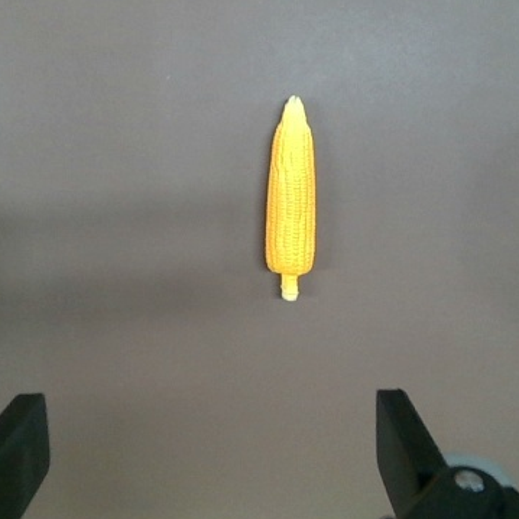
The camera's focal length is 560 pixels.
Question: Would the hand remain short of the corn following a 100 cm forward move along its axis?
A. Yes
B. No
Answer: B. No

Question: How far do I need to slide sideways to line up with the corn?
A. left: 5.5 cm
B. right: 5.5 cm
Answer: B. right: 5.5 cm

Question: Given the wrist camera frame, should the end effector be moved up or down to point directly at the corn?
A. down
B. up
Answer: B. up

